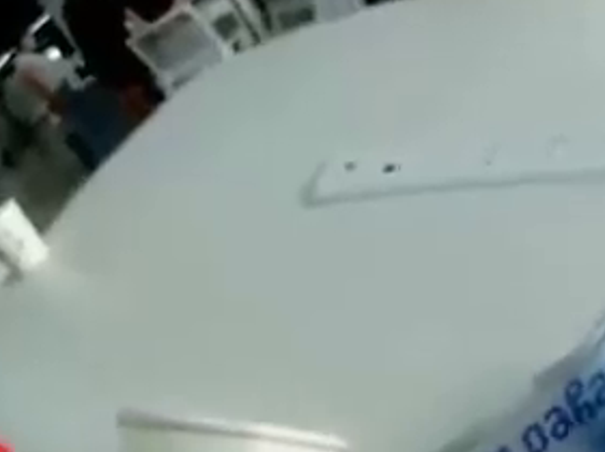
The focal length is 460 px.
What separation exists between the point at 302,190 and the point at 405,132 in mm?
95

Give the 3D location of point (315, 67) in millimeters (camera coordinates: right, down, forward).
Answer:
(24, -213, 589)

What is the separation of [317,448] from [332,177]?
0.856 feet

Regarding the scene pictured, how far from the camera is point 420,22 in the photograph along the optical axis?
583mm

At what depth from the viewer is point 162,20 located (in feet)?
7.56

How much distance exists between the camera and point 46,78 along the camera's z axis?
3196mm

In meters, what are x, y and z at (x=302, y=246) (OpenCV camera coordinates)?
(0.000, 0.013, 0.288)

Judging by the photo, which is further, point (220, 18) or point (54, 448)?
point (220, 18)

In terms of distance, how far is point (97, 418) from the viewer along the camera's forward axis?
23.7 cm

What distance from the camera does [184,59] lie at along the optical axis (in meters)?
2.46

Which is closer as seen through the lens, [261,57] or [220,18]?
[261,57]

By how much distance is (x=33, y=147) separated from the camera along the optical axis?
3901 mm

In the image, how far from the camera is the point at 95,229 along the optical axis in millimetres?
490

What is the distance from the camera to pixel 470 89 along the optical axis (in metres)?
0.37

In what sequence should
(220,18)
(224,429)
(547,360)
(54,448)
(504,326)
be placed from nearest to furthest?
(224,429), (547,360), (504,326), (54,448), (220,18)

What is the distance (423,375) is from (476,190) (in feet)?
0.42

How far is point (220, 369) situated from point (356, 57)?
45.5cm

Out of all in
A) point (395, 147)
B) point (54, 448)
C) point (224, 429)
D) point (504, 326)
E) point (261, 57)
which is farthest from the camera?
point (261, 57)

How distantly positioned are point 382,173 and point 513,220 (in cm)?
10.8

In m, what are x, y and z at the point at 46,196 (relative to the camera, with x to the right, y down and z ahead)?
(-2.393, -0.374, 3.867)

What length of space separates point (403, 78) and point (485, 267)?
0.28 meters

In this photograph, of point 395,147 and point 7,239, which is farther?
point 7,239

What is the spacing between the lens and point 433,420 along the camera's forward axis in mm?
162
